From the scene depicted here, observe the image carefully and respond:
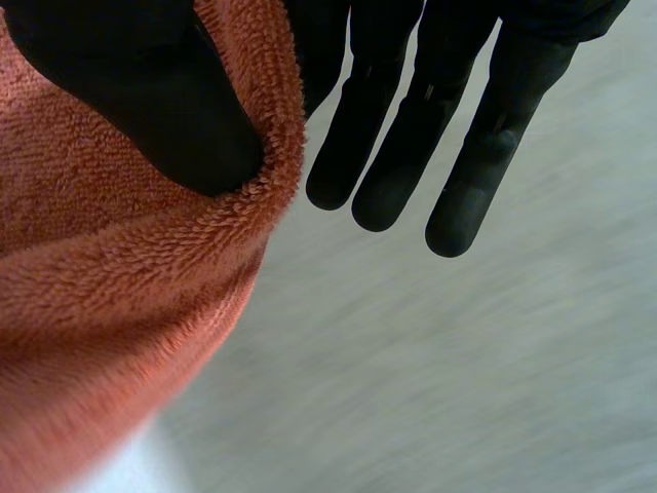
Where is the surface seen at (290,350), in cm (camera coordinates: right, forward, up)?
(-4.5, 52.4, -13.9)

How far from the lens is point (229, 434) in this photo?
526mm

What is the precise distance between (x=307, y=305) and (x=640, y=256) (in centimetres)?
42.7

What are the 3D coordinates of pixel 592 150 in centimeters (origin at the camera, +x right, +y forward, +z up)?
(33.9, 50.7, 11.7)

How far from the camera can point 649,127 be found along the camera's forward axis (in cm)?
50.3

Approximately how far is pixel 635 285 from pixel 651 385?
130 mm

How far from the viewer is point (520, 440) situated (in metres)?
0.519

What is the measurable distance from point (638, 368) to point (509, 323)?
0.563ft

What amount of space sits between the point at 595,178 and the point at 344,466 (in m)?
0.491

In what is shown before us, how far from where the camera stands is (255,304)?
0.525 meters

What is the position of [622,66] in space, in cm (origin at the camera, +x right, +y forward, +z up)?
(37.3, 50.1, 22.1)

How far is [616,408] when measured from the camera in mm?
512

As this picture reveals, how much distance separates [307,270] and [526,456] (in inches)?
14.64

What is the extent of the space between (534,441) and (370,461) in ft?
0.702

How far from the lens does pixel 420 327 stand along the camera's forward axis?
0.519m

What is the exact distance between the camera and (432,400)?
1.709ft

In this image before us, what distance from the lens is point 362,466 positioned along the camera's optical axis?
525mm

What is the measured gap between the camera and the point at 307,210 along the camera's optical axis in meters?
0.521
